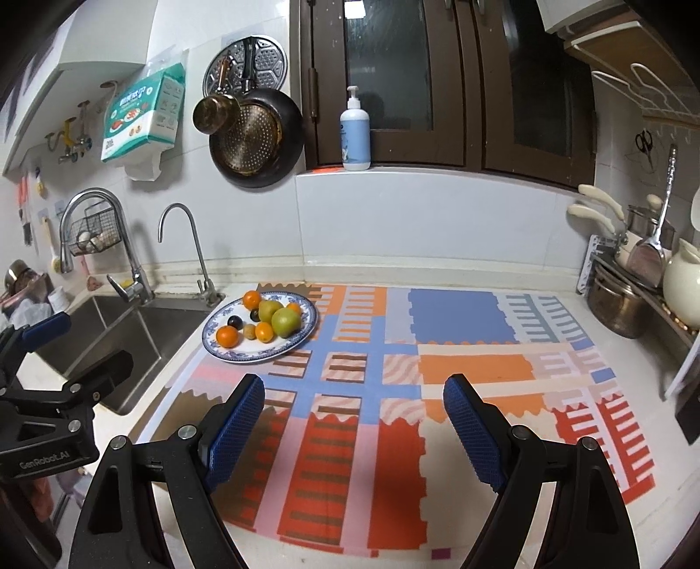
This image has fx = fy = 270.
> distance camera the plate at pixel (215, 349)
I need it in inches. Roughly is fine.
16 inches
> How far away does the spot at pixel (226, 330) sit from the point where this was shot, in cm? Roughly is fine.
41 centimetres
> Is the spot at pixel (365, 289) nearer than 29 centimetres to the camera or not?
no
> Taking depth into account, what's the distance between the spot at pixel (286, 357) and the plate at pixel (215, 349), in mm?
126 millimetres
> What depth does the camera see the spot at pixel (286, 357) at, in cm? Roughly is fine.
41 centimetres
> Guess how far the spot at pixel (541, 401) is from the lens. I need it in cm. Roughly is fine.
29 centimetres
